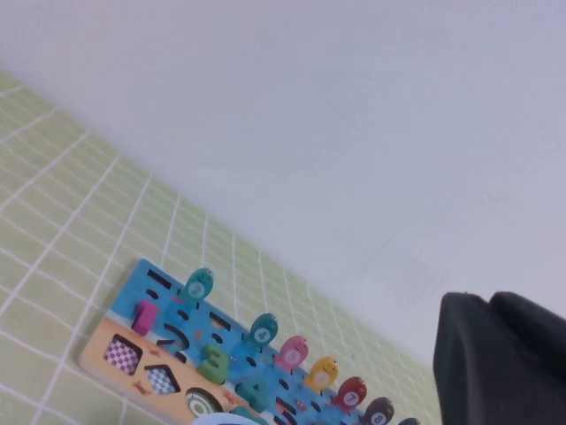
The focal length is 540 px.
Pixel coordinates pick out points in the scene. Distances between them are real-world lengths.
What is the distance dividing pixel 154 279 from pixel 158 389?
0.139 m

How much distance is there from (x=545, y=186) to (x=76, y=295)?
0.695 meters

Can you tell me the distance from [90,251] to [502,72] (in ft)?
1.942

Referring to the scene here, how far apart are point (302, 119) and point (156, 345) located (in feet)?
1.411

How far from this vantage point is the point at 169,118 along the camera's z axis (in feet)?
2.452

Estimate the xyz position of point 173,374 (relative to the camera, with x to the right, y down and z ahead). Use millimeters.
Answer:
(-82, 117, 405)

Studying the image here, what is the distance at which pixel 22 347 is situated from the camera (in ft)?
1.095

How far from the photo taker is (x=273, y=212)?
2.643 feet

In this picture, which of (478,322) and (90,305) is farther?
(90,305)

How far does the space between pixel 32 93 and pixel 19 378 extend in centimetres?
51.5

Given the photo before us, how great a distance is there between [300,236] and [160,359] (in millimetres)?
436

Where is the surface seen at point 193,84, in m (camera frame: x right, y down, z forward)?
(-0.123, -0.181, 0.731)

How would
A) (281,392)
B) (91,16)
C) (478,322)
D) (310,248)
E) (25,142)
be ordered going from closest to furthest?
(478,322)
(281,392)
(25,142)
(91,16)
(310,248)

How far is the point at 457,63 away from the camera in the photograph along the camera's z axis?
0.741 meters

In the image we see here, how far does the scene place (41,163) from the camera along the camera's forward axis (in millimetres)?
565

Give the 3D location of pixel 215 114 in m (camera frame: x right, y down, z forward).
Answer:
(-0.095, -0.144, 0.748)

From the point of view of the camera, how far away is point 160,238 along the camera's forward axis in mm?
602

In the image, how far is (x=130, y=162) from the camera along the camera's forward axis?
29.56 inches

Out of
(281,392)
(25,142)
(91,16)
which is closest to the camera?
(281,392)

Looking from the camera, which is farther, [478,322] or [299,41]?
[299,41]

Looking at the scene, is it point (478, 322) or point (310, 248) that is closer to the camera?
point (478, 322)

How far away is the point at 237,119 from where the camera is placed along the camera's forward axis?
0.752 meters

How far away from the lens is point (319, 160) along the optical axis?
78.1 centimetres
